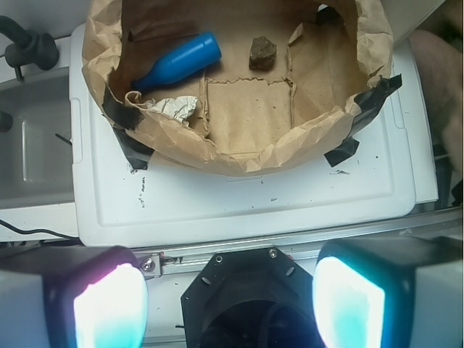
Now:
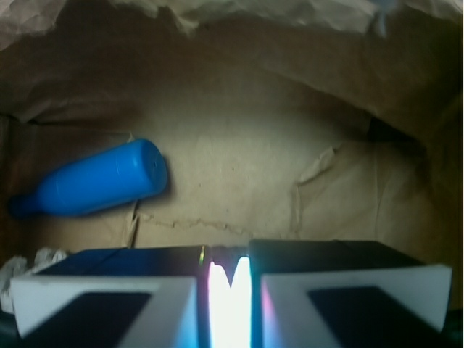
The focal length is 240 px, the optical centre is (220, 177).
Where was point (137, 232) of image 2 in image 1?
[207, 88]
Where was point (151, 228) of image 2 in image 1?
[214, 85]
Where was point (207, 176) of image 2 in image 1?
[239, 55]
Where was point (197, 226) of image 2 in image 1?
[238, 81]
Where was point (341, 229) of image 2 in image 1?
[311, 69]
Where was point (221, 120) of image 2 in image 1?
[241, 26]
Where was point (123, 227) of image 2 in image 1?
[200, 86]
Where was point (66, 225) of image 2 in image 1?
[164, 94]
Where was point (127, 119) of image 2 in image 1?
[189, 32]
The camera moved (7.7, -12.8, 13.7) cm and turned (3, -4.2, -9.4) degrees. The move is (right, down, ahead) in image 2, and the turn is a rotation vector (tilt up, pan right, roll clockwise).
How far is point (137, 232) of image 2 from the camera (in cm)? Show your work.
Match in image 1: (207, 88)
Lens distortion: small
Corrected for the turn = (207, 88) rotated by (-3, 4.2, 9.4) degrees = (238, 102)
Shift in y = 102 - 232 = -130 px
Pixels from centre = 102 - 177 = -75 px
Depth = (focal length · move down - pixels from centre · move ahead) / shift = (240 · (-12.8) - (-75) · 13.7) / (-130) = (-3072 - (-1027.5)) / (-130) = -2044.5 / (-130) = 15.7 cm
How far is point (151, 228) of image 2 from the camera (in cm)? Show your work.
Match in image 1: (214, 85)
Lens distortion: small
Corrected for the turn = (214, 85) rotated by (-3, 4.2, 9.4) degrees = (245, 101)
Shift in y = 101 - 228 = -127 px
Pixels from centre = 101 - 177 = -76 px
Depth = (focal length · move down - pixels from centre · move ahead) / shift = (240 · (-12.8) - (-76) · 13.7) / (-127) = (-3072 - (-1041.2)) / (-127) = -2030.8 / (-127) = 16.0 cm
